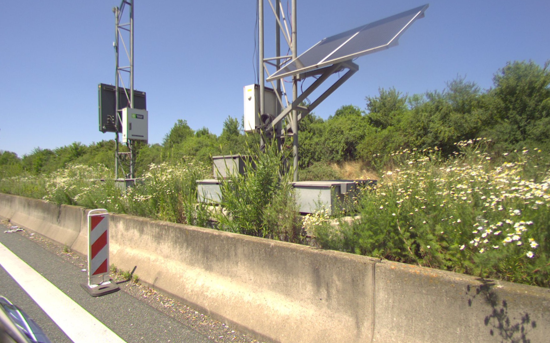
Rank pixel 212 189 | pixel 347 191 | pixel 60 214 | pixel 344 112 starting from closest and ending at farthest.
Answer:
pixel 347 191 → pixel 212 189 → pixel 60 214 → pixel 344 112

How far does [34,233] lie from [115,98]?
12.9ft

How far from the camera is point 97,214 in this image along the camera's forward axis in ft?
17.9

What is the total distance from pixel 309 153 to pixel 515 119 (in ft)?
53.6

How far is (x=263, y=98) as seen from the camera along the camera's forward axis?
13.2 feet

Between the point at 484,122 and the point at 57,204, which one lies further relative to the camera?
the point at 484,122

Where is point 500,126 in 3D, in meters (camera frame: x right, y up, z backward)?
(16.45, 3.20, -22.74)

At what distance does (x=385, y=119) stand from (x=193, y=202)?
89.0 feet

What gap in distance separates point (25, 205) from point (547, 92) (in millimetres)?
32625

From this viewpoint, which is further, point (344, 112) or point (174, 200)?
point (344, 112)

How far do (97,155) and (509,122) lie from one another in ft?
252

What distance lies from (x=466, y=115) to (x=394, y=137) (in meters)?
5.39

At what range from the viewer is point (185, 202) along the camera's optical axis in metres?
4.59

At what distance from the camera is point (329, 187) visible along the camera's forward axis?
301 centimetres

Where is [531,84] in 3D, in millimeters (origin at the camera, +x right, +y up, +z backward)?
(17663, 5827, -21564)

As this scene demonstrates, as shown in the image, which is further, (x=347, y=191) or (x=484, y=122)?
(x=484, y=122)

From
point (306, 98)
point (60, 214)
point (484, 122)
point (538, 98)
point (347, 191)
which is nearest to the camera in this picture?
point (347, 191)

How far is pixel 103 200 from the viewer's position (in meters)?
5.52

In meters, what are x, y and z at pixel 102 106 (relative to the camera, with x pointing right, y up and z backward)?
(-4.06, 1.49, -7.04)

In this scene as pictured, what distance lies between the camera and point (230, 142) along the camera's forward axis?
142ft

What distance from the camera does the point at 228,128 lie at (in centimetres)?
4406

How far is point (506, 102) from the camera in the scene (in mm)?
23522

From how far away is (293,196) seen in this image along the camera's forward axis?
3178 mm
